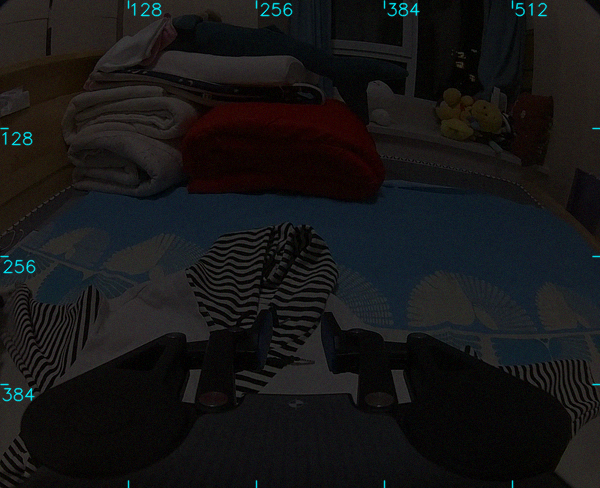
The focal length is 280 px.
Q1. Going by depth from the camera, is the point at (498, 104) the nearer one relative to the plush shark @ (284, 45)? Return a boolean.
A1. false

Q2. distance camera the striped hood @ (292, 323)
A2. I'd estimate 39.0 cm.

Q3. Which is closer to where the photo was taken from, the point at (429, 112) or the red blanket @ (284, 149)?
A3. I'd say the red blanket @ (284, 149).

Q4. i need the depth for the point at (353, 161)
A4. Roughly 68.0 cm from the viewpoint.

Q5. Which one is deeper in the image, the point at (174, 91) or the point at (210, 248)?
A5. The point at (174, 91) lies farther out.

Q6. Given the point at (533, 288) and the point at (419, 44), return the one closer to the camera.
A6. The point at (533, 288), by the look of it.

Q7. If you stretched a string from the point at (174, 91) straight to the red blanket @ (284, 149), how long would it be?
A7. They're about 43.3 cm apart.

